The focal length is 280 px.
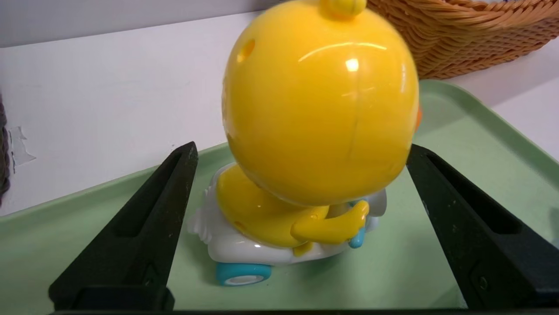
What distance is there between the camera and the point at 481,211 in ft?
0.273

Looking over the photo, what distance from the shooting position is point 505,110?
0.246m

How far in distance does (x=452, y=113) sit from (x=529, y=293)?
0.202 meters

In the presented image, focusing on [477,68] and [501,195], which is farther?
[477,68]

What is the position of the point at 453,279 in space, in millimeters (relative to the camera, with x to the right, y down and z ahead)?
(93, 64, 149)

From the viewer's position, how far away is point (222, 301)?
0.131 meters

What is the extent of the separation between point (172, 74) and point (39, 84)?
0.092 metres

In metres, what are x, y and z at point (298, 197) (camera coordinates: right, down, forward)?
(0.005, 0.009, 0.070)

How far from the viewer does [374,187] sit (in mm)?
70

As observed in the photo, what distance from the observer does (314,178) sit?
64 millimetres

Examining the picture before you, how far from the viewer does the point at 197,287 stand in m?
0.133

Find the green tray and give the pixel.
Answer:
[476,145]

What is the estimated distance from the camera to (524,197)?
0.187m

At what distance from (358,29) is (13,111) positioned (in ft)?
0.755

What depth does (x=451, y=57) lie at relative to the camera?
218mm

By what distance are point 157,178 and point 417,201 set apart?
15.3 centimetres

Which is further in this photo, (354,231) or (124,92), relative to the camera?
(124,92)

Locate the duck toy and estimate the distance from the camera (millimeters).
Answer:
(314, 131), 58 millimeters
